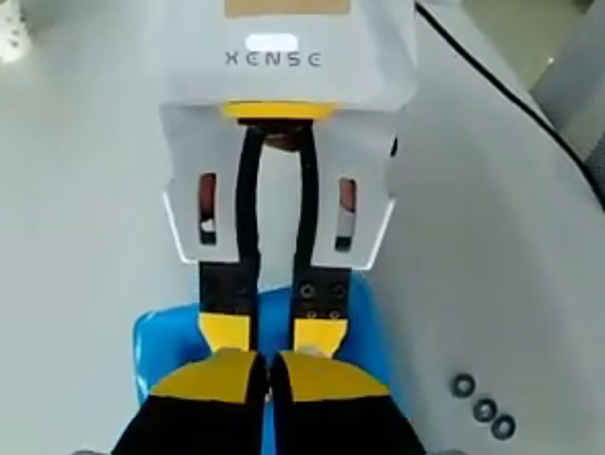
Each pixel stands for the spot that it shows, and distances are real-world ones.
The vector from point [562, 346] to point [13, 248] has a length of 40.4 centimetres.
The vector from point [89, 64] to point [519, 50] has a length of 158.3 centimetres.
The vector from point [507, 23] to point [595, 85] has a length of 153.1 centimetres.
